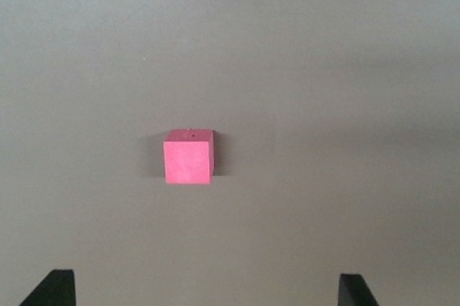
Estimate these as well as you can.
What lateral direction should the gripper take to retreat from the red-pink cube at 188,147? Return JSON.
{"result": "right"}

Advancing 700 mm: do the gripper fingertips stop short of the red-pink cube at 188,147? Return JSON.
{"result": false}

